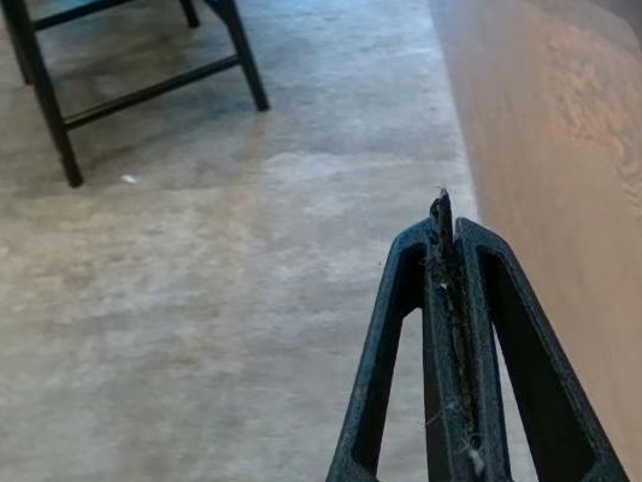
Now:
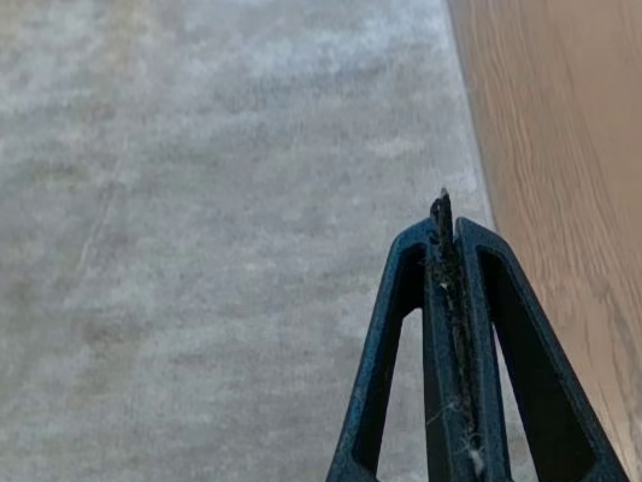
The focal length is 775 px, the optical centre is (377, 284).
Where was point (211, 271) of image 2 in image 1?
[305, 449]
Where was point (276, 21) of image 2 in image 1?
[345, 231]
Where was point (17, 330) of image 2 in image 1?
out of view
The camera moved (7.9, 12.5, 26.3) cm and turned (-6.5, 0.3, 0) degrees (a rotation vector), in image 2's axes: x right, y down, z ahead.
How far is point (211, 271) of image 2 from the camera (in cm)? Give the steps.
Same point in image 1: (305, 449)
Lens distortion: small
Corrected for the turn = (305, 449) rotated by (6.5, -0.3, 0) degrees = (302, 359)
Disparity in x = 302 - 211 = 91 px
Pixels from centre = 302 - 377 = -75 px
Depth = (focal length * move right - pixels from centre * move ahead) / disparity = (775 * 7.9 - (-75) * 26.3) / 91 = (6122.5 - (-1972.5)) / 91 = 8095 / 91 = 89.0 cm
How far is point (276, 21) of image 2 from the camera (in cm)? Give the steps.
Same point in image 1: (345, 231)
Lens distortion: small
Corrected for the turn = (345, 231) rotated by (6.5, -0.3, 0) degrees = (340, 142)
Disparity in y = 142 - 21 = 121 px
Pixels from centre = 142 - 284 = -142 px
Depth = (focal length * move down - pixels from centre * move ahead) / disparity = (775 * 12.5 - (-142) * 26.3) / 121 = (9687.5 - (-3734.6)) / 121 = 13422.1 / 121 = 110.9 cm
